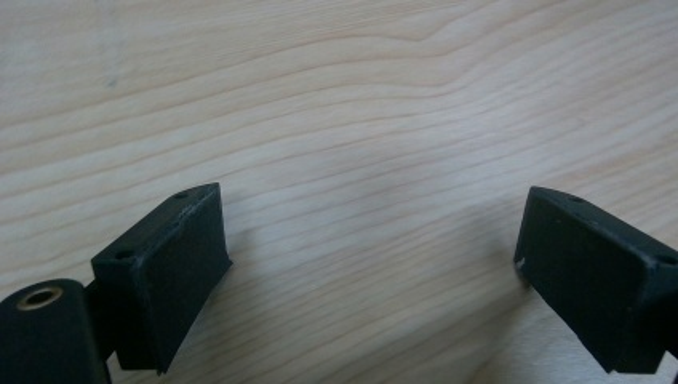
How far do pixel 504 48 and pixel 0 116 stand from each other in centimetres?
19.2

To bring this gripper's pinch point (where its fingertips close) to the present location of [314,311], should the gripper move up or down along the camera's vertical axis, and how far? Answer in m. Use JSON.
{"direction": "down", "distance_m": 0.025}

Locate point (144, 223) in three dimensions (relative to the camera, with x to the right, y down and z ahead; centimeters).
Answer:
(-4.0, 0.6, 7.1)

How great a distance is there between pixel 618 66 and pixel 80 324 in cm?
18.3

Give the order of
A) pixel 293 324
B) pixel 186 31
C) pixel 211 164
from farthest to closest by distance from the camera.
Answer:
pixel 186 31 → pixel 211 164 → pixel 293 324

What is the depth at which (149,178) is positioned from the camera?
0.113 meters

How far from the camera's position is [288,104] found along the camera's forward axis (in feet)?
0.414

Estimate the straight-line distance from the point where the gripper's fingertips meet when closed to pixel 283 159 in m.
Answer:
0.034

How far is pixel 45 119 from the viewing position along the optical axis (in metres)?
0.124

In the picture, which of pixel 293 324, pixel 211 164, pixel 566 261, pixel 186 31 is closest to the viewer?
pixel 566 261

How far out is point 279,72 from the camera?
0.437 ft

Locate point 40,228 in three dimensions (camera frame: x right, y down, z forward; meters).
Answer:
(-0.092, 0.011, 0.106)

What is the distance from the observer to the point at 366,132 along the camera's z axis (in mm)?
121

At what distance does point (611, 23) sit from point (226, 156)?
0.546 feet

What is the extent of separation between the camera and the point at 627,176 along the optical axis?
0.114 meters

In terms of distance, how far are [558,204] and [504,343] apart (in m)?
0.041

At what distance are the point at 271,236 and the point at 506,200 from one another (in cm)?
7.4

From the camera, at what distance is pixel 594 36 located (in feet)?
0.465

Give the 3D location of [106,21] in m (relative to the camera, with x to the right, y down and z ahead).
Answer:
(-0.099, -0.073, 0.147)

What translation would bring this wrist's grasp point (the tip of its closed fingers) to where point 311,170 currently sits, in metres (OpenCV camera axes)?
(-0.019, -0.015, 0.001)

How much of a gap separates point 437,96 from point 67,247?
13.1 centimetres

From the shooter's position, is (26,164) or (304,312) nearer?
(304,312)

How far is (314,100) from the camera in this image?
0.127 m

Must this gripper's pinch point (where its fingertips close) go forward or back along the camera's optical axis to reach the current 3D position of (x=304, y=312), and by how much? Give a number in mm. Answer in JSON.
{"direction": "back", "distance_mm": 18}

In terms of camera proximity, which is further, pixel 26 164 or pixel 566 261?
pixel 26 164

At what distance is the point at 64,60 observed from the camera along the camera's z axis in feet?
0.448
